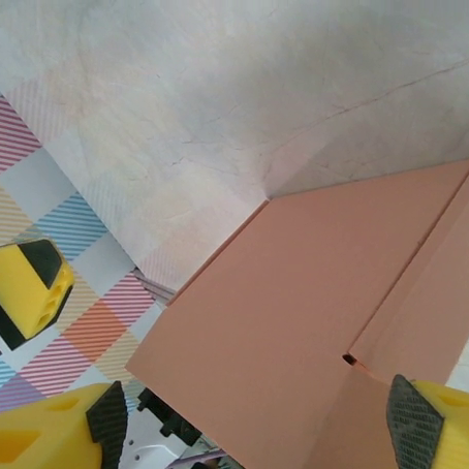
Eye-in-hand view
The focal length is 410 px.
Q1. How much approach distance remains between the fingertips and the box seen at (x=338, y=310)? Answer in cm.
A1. 4.8

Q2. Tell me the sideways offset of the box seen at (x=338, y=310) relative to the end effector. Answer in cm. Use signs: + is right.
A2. +2.8

